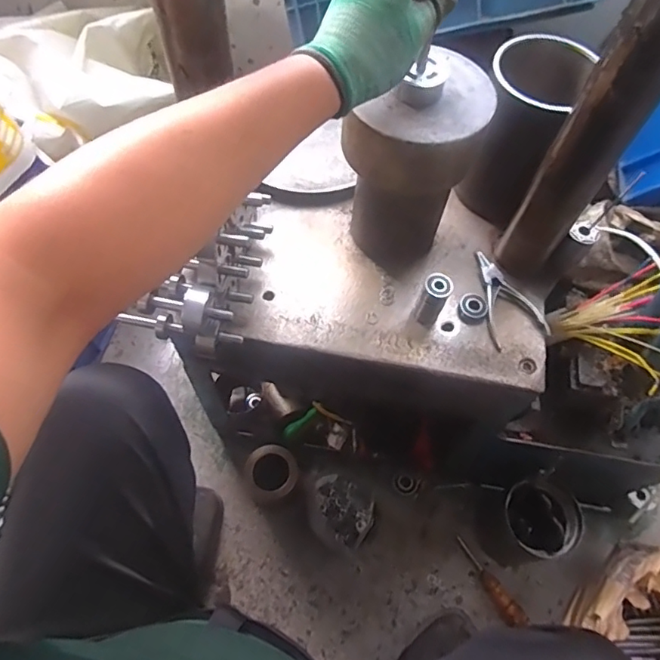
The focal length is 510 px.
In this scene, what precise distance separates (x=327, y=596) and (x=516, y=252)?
63.9 centimetres

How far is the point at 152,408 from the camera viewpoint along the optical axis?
0.533 m

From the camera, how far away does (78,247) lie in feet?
0.955

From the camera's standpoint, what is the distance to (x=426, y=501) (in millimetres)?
944

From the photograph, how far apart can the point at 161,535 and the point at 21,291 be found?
0.337 m

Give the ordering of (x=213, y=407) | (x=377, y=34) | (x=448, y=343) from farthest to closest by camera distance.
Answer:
(x=213, y=407), (x=448, y=343), (x=377, y=34)

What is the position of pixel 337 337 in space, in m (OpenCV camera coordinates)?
(0.010, 0.010, 0.616)

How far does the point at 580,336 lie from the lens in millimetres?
712

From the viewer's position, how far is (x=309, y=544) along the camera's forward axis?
0.883 metres

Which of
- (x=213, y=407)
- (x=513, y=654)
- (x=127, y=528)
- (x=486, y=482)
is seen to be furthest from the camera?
(x=486, y=482)

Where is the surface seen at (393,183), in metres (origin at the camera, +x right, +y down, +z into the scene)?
(0.065, -0.152, 0.530)

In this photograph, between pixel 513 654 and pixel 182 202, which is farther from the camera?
pixel 513 654

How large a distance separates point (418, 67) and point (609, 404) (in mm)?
513

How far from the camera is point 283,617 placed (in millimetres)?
861

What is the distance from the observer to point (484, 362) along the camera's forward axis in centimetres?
61.0

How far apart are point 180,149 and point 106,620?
1.536 ft

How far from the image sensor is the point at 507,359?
2.008ft

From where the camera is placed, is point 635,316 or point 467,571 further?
point 467,571

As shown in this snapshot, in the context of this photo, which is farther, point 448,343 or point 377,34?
point 448,343

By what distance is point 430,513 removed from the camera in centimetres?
93.9

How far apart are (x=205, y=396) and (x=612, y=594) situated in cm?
67.8

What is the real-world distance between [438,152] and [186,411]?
0.738 m

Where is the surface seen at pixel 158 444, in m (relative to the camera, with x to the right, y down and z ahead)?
(-0.178, 0.119, 0.533)
